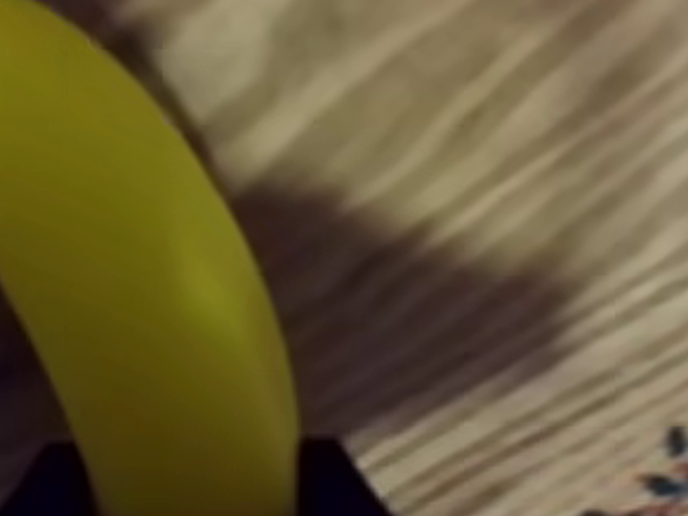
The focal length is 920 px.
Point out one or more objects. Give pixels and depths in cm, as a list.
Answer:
- banana (90,272): 10.1 cm
- board (585,107): 14.9 cm

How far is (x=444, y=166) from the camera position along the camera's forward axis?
0.147 meters

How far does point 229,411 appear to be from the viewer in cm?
10.6

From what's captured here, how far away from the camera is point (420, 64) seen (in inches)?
5.57

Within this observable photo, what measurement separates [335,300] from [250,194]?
0.023m

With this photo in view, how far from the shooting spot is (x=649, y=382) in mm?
165

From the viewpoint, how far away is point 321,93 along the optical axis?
139mm

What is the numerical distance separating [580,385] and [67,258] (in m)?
0.100

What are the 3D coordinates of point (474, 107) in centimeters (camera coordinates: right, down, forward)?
(2.1, -2.4, 14.5)

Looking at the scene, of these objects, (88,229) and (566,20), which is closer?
(88,229)

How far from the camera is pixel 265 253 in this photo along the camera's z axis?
14.4 centimetres

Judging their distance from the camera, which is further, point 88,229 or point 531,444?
point 531,444

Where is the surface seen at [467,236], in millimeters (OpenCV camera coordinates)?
(21, -4, 151)

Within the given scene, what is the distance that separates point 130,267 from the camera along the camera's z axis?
102 mm

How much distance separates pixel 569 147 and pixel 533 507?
2.65 inches

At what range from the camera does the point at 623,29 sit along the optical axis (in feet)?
0.479

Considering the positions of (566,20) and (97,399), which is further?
(566,20)

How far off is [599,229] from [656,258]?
0.013 meters
